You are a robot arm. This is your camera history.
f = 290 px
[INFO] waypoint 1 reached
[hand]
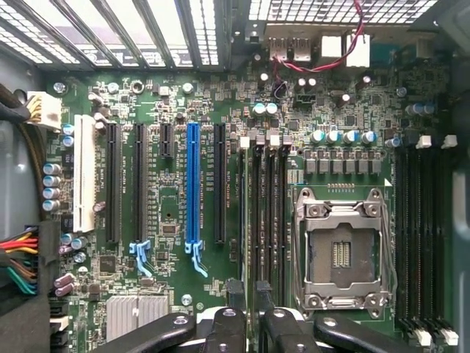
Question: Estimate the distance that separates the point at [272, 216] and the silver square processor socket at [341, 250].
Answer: Looks like 0.062 metres.

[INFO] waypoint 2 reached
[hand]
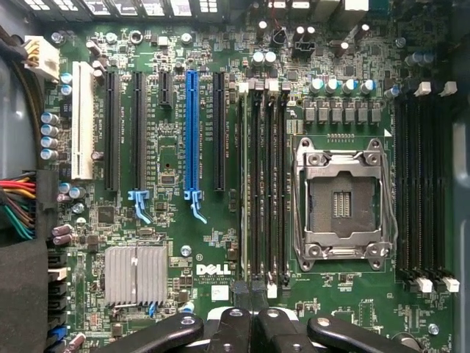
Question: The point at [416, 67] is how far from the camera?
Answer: 0.234 metres from the camera.

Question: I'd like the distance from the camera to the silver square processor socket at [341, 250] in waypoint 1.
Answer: Roughly 0.229 metres.

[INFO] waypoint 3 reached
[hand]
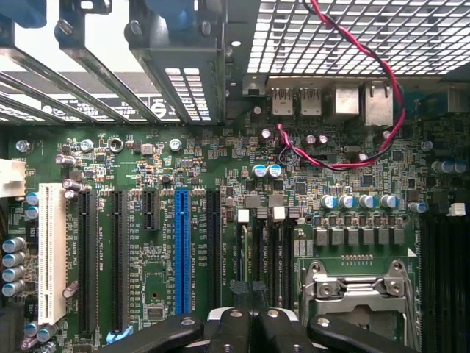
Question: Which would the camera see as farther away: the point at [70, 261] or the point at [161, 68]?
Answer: Looks like the point at [70, 261].

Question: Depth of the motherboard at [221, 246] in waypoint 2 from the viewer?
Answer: About 0.227 metres.

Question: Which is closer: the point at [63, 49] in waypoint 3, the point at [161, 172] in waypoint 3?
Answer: The point at [63, 49] in waypoint 3 is closer to the camera.

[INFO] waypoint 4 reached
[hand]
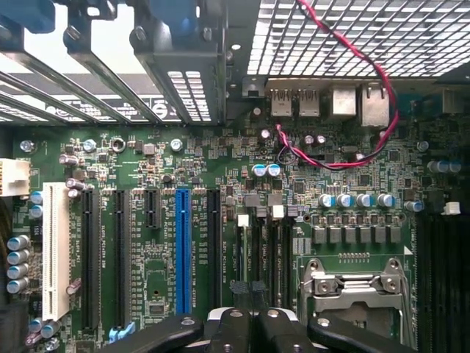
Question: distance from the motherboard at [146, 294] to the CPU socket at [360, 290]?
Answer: 0.144 metres or so.

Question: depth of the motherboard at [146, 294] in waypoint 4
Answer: 0.196 metres or so.

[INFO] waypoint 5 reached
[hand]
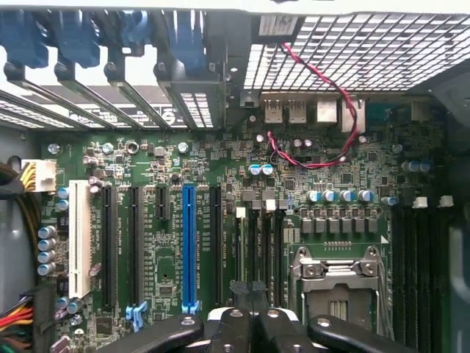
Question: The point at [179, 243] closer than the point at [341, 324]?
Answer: No.

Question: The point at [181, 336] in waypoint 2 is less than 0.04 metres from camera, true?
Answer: No.

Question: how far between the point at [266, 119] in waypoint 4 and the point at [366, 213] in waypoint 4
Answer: I'd say 0.096 metres.

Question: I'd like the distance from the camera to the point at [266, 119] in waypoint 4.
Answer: 0.199 metres.

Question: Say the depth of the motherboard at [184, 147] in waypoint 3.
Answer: Roughly 0.195 metres.

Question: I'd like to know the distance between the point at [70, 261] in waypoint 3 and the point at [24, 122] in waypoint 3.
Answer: Somewhere around 0.095 metres.

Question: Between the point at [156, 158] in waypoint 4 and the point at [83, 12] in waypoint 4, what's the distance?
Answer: approx 0.117 metres

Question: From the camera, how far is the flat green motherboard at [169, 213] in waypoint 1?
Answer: Roughly 0.228 metres.

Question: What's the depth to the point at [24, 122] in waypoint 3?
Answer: Maybe 0.182 metres.

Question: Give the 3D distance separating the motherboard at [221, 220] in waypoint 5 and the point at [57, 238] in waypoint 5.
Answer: ~0.130 metres

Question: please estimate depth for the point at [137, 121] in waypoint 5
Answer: I'd say 0.206 metres.

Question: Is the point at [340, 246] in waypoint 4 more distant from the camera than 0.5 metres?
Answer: No.

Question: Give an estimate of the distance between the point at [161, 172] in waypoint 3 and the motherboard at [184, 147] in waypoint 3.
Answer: Close to 0.023 metres.

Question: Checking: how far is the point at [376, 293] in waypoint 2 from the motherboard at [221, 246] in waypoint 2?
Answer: That's roughly 0.130 metres.

